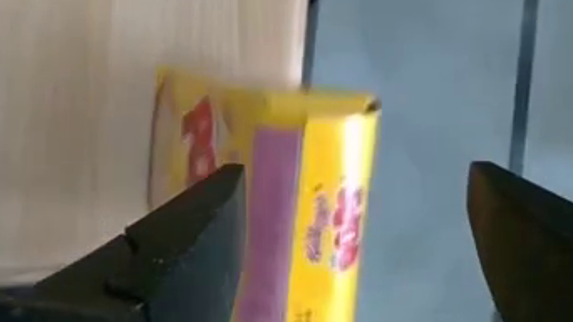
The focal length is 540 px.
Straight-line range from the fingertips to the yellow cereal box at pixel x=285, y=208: 0.04 meters.
